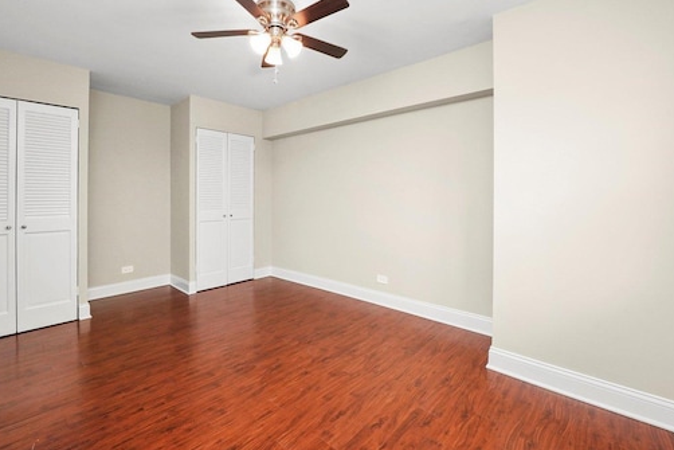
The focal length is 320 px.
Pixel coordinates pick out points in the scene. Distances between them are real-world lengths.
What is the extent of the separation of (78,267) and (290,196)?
2.85 metres

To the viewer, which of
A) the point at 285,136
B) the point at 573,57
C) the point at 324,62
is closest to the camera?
the point at 573,57

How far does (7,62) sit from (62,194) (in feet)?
4.36

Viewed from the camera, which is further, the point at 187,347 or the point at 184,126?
the point at 184,126

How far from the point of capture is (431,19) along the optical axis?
2487 millimetres

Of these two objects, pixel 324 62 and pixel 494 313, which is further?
pixel 324 62

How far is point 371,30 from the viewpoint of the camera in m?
2.64

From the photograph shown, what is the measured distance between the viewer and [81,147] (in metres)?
3.45

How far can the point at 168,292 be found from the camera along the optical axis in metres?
4.61

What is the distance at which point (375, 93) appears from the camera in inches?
146

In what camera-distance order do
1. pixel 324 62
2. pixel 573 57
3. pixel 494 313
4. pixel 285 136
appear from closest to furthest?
pixel 573 57, pixel 494 313, pixel 324 62, pixel 285 136

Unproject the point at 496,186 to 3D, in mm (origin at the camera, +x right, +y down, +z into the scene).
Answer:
(1254, -320, 2583)

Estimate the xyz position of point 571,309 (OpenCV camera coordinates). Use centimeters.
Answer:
(161, 57, 233)

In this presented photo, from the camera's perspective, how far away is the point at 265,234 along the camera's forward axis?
550 cm

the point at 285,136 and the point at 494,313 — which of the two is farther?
the point at 285,136

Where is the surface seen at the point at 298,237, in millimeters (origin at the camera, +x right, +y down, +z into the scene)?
(-614, 168, 5156)

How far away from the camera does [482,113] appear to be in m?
3.20

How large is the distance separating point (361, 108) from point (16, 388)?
394 centimetres

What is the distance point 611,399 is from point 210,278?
4399 mm

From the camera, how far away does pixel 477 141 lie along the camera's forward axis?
10.7ft

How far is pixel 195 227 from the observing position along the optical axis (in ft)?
14.9

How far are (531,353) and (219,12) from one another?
11.4 feet

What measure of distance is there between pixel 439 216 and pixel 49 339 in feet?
13.3
